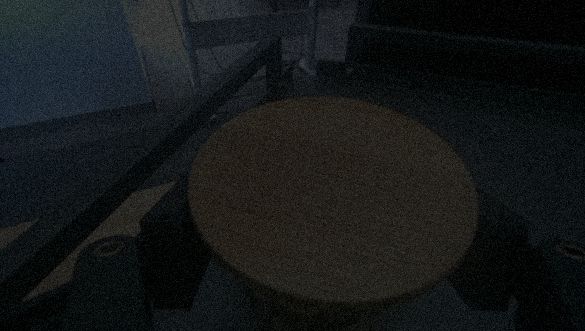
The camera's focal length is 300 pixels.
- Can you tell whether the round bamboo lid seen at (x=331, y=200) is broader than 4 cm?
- yes
